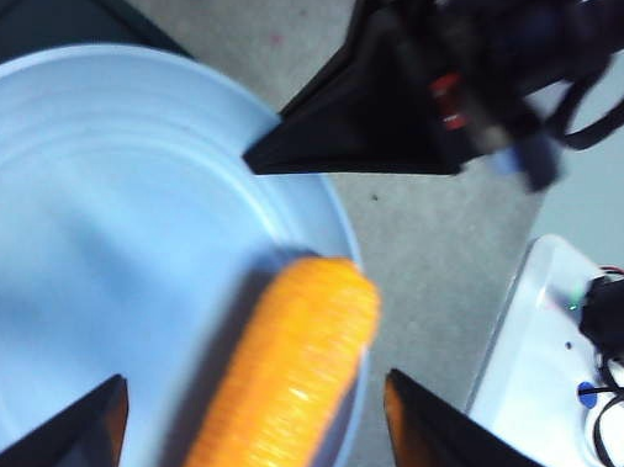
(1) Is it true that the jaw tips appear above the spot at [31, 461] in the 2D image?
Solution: yes
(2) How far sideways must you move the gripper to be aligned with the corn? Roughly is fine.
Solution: right 2 cm
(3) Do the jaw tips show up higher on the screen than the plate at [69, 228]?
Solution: no
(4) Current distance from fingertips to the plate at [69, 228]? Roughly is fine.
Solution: around 14 cm
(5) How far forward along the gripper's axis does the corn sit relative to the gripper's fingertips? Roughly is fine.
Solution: around 10 cm
